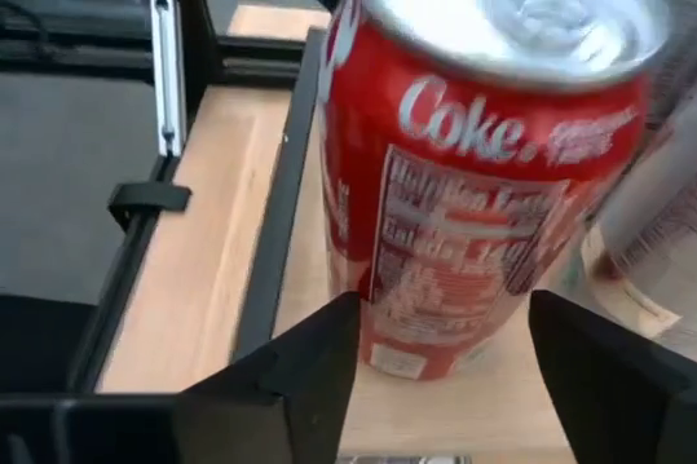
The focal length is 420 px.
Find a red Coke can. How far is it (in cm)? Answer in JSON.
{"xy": [479, 193], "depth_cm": 7.2}
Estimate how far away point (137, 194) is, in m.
0.35
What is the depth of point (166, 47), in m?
0.37
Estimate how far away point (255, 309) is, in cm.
12.4
